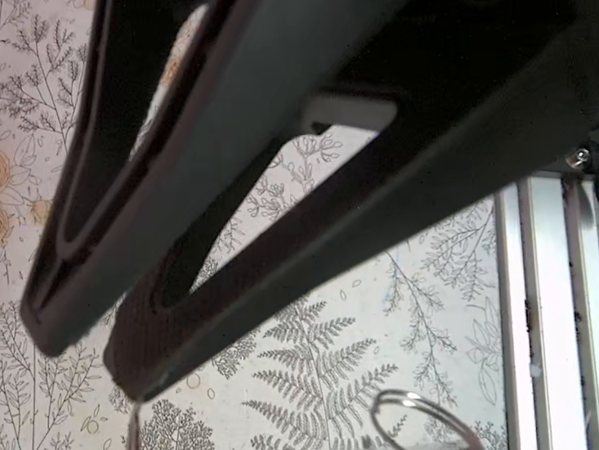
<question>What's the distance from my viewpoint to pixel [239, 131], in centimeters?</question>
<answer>It's roughly 6.9 cm from the lens.</answer>
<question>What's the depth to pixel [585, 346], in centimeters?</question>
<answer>43.0 cm.</answer>
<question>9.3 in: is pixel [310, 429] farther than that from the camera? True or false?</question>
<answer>true</answer>
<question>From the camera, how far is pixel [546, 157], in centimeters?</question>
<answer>Its depth is about 9.6 cm.</answer>
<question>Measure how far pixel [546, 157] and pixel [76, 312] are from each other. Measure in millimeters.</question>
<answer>Somewhere around 74 mm.</answer>
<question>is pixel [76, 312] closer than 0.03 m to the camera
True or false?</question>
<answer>false</answer>
